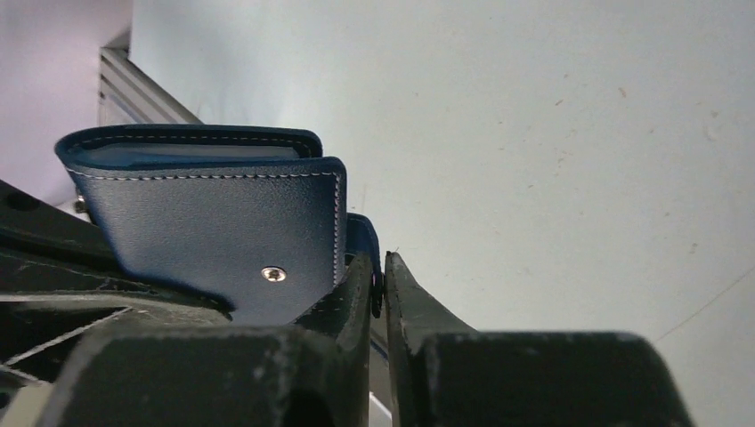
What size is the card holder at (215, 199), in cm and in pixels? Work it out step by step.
Real size ≈ 7.5 cm
Edges: (97, 222), (346, 227)
Size in pixels = √((346 − 97)² + (227 − 222)²) = 249 px
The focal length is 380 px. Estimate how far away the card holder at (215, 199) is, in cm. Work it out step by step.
Depth = focal length × real size ÷ size in pixels = 380 × 7.5 ÷ 249 = 11.4 cm
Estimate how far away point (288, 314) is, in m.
0.155
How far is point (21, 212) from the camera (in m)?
0.136
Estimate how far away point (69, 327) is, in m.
0.144
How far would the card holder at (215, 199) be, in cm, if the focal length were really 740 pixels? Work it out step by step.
Depth = focal length × real size ÷ size in pixels = 740 × 7.5 ÷ 249 = 22.3 cm
